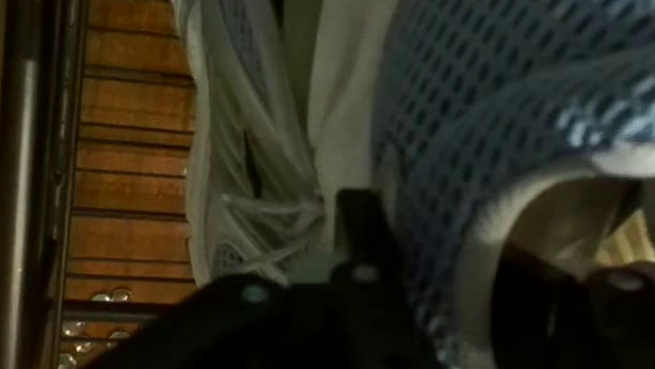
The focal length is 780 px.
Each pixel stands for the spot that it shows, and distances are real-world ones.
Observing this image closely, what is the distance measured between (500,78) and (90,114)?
0.515 meters

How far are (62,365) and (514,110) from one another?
0.620 metres

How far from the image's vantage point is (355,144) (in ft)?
0.545

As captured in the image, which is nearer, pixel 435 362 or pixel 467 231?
pixel 435 362

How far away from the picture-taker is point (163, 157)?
0.623 meters

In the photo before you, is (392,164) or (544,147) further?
(392,164)

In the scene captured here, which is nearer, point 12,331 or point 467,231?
point 467,231

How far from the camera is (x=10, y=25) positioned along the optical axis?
201 millimetres

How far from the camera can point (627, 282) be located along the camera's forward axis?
5.10 inches

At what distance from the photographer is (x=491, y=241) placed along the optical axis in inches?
5.11

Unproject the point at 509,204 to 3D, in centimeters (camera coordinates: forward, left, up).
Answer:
(12.6, -2.8, -0.3)

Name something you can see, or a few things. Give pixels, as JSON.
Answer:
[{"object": "dark two-tier wire rack", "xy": [21, 199]}]

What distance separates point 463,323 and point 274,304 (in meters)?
0.034

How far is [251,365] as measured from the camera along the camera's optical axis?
0.116 m

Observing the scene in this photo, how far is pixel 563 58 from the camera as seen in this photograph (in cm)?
12.4

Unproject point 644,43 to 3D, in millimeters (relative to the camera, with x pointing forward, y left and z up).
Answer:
(117, -45, 20)

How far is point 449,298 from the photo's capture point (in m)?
0.135
